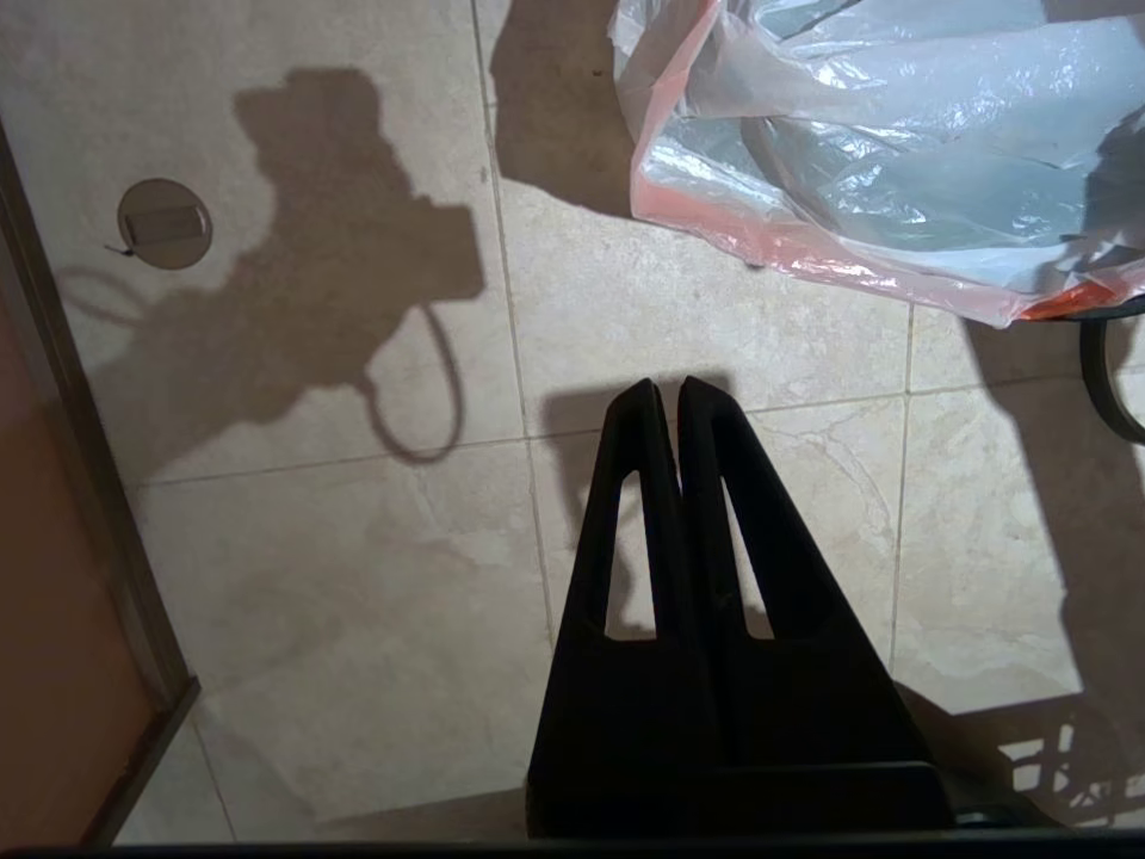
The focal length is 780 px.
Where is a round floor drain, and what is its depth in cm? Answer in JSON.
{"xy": [162, 223], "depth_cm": 52.0}
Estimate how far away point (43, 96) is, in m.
0.486
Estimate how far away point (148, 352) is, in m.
0.549
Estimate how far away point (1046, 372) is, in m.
0.624
